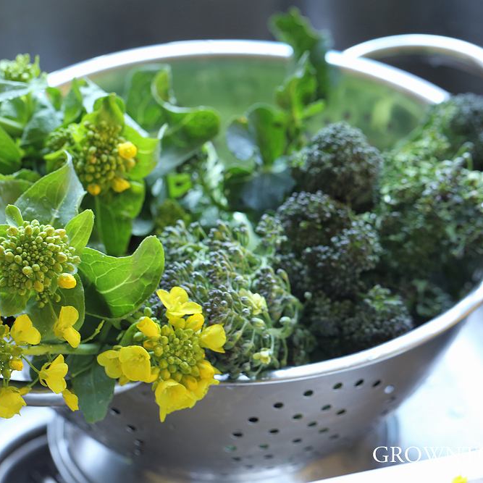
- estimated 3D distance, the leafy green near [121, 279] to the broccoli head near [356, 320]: 14.0 centimeters.
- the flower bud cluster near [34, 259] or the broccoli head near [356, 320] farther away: The broccoli head.
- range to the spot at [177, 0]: 89.1 centimeters.
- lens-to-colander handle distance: 71.6 centimeters.
